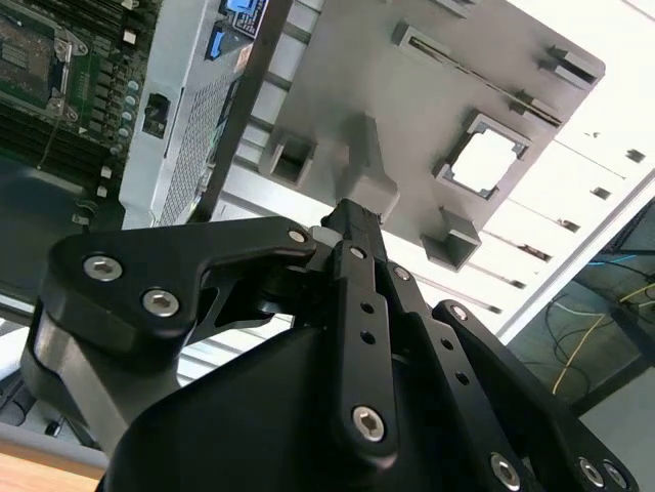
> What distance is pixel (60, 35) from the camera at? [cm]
30.2
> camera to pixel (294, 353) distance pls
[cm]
8.0
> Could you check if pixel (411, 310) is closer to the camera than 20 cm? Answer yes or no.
yes
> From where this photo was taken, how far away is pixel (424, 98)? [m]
0.329
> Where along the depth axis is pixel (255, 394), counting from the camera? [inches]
2.7
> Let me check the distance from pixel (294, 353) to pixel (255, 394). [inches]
0.6
